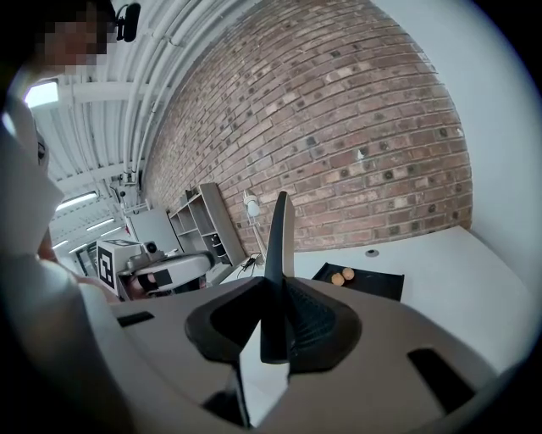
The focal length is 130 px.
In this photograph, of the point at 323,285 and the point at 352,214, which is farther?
the point at 352,214

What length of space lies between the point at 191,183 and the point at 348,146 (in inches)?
48.09

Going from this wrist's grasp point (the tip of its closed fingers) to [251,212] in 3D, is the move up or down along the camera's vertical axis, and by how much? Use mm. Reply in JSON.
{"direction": "up", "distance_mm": 65}

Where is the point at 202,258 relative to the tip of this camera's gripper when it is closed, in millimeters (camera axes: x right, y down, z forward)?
(-83, 2, 37)

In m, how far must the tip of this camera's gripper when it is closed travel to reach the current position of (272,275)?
0.005

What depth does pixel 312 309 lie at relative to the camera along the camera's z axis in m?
0.07

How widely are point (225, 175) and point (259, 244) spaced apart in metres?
0.50

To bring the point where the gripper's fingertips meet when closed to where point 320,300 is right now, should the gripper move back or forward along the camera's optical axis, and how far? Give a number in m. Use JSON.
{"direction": "back", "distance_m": 0.040}

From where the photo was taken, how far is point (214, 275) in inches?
28.05

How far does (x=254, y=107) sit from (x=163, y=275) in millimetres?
787

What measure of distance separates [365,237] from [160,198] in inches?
101.76

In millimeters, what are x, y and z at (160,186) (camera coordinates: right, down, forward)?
(-1730, -429, 1531)

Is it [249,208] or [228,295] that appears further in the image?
[249,208]

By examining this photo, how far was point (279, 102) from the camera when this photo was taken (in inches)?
19.68

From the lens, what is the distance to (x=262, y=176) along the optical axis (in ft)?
2.22

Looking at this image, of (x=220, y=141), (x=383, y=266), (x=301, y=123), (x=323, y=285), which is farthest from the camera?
(x=220, y=141)

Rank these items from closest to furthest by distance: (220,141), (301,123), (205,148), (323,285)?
(323,285) < (301,123) < (220,141) < (205,148)

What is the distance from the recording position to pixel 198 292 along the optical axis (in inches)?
2.66

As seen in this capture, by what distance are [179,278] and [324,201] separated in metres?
0.57

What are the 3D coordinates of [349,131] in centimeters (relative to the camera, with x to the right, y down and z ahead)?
(29.8, -33.6, 42.0)

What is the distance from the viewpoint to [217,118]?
691 mm

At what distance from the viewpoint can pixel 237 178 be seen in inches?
30.12

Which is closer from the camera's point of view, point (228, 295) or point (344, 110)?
point (228, 295)

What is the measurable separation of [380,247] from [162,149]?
2.26 metres

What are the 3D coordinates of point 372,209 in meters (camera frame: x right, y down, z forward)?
(0.415, -0.024, 0.472)

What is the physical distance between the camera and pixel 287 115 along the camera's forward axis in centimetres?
50.9

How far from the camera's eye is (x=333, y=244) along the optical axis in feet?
1.99
